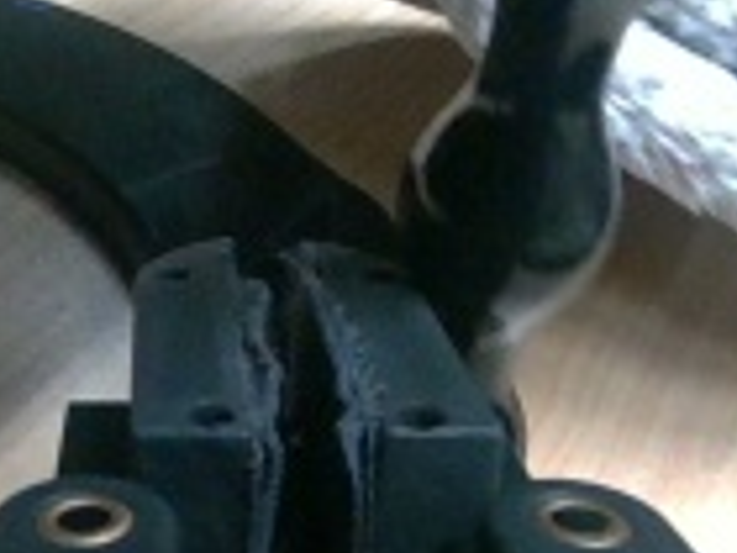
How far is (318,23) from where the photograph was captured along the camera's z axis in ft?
0.90

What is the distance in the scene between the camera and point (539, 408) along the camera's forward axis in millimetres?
187

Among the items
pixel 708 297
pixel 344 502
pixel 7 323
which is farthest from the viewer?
pixel 708 297

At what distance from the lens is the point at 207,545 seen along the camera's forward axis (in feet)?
0.26

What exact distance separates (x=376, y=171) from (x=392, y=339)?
14.2cm

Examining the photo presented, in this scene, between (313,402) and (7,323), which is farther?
(7,323)

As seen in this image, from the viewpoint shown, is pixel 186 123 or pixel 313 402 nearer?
pixel 313 402

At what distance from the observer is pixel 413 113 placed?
0.25m

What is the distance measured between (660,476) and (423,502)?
107 millimetres

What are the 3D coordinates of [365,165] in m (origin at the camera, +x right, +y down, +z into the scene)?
(-0.001, -0.022, 0.232)

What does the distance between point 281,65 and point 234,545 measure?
0.622 ft

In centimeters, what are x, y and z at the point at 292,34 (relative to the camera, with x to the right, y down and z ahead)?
(-1.9, -5.6, 26.9)

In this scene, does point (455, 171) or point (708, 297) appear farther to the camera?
point (708, 297)

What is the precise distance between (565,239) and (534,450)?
91mm

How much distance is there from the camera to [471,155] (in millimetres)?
93

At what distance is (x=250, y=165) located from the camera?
0.658 ft

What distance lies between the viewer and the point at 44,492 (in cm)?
7.5

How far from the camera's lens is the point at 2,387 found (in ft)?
0.57

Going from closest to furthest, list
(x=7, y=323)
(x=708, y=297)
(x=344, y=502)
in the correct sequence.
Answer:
(x=344, y=502), (x=7, y=323), (x=708, y=297)

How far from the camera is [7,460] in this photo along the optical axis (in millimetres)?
163

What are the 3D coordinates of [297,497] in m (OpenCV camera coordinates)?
(-0.006, 0.018, 0.093)

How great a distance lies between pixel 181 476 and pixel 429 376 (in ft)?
0.07
